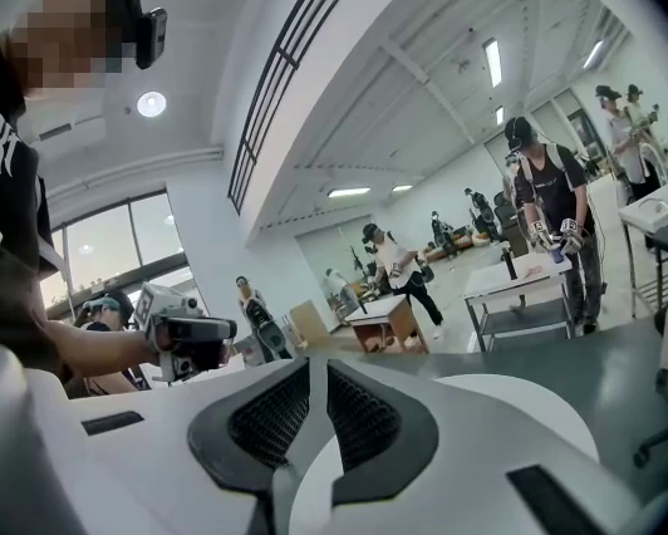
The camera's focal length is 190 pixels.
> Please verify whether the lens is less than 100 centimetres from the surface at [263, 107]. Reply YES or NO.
NO
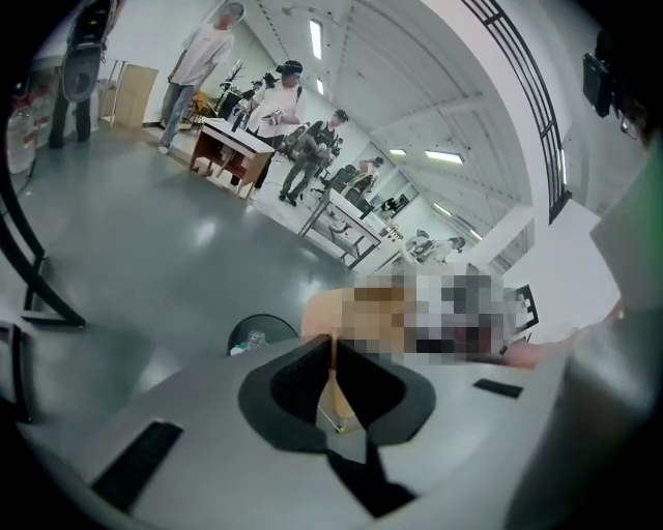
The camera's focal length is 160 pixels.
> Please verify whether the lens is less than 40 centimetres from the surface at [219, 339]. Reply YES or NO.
NO
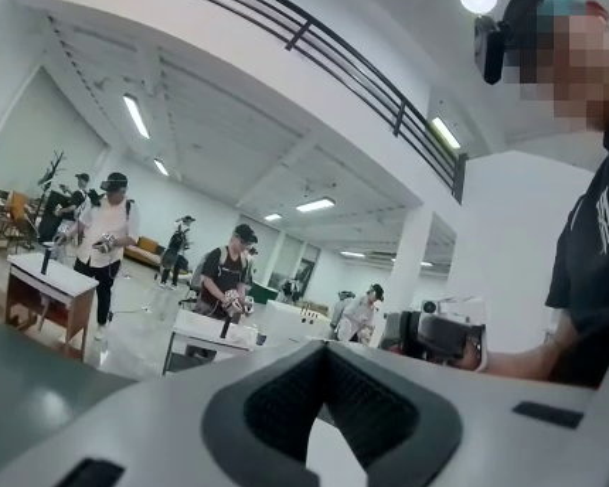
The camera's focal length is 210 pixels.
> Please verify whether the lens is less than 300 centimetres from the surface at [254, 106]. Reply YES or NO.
YES
